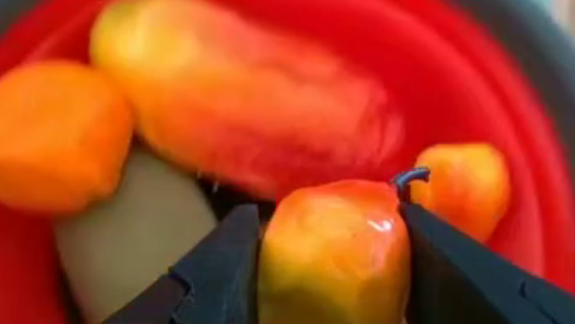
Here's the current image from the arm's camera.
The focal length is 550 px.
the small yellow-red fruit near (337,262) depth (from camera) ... 8.8 centimeters
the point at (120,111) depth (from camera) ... 14.9 centimeters
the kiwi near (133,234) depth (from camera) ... 14.9 centimeters
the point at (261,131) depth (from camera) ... 16.3 centimeters
